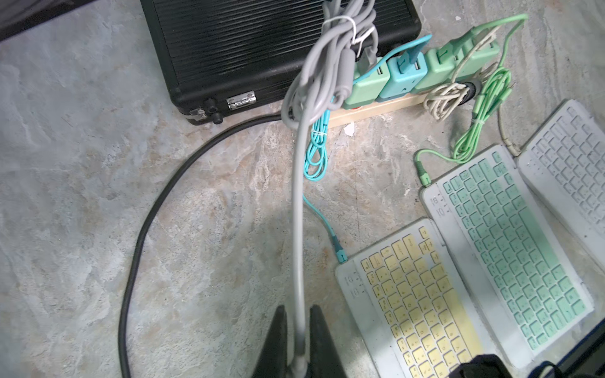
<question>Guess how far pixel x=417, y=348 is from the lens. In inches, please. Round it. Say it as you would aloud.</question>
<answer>ten inches</answer>
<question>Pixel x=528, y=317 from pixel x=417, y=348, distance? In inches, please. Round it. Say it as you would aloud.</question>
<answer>six inches</answer>
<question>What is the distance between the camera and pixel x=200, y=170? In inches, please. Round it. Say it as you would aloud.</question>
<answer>eleven inches</answer>
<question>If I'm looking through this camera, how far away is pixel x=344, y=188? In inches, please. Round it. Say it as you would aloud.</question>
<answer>eleven inches</answer>
